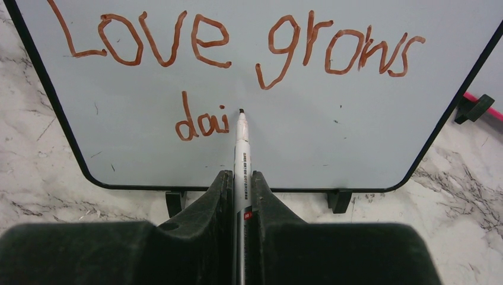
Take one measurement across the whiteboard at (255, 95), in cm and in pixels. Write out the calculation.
Actual size ≈ 29.0 cm
Edges: (48, 95), (454, 95)
Apparent size = 454 - 48 = 406 px
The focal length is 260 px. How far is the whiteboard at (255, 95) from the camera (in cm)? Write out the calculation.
Distance from the camera = focal length × actual size / apparent size = 260 × 29.0 / 406 = 18.6 cm
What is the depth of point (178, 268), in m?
0.04
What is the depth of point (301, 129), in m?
0.20
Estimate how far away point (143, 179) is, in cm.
22.8
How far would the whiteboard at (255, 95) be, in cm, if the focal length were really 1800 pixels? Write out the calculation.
Distance from the camera = focal length × actual size / apparent size = 1800 × 29.0 / 406 = 128.6 cm
